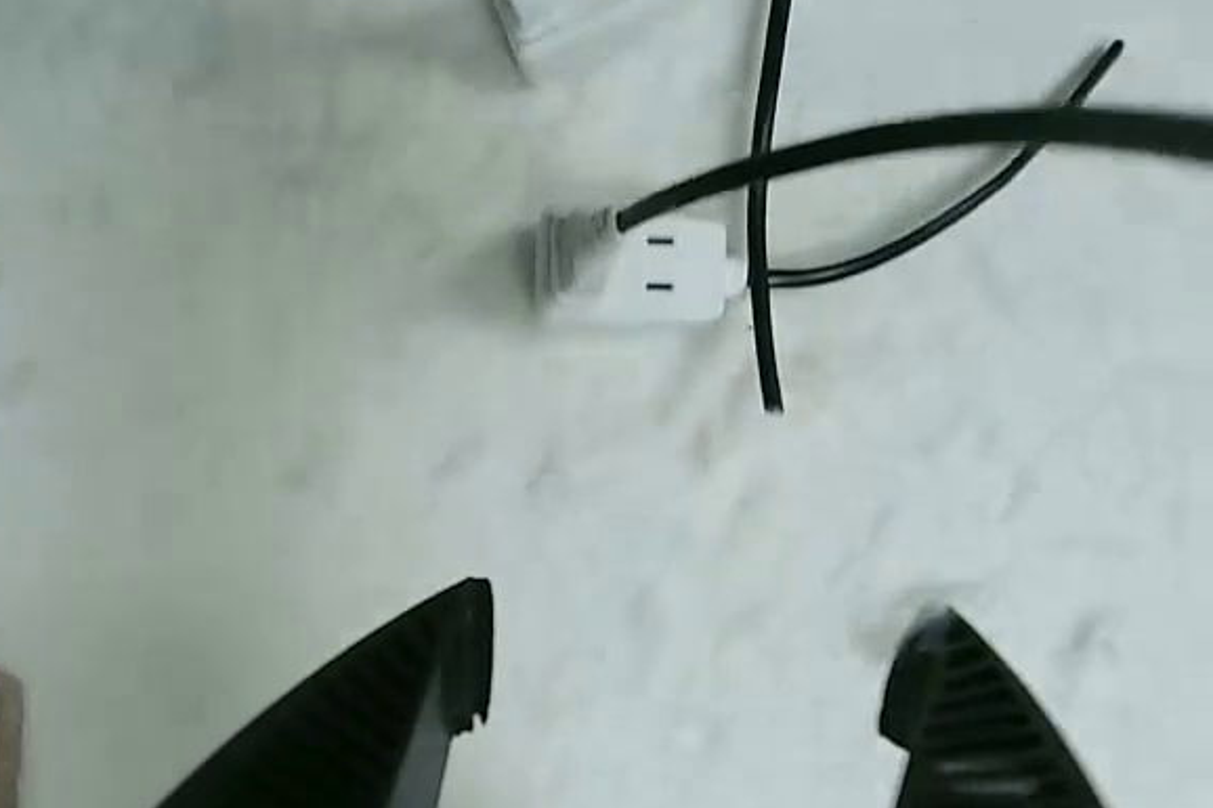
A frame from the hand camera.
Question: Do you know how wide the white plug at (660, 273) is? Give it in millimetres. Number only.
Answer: 25

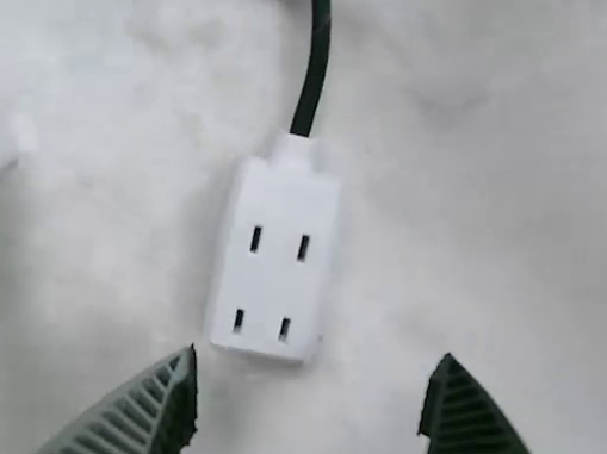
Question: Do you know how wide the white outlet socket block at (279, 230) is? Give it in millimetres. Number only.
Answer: 31

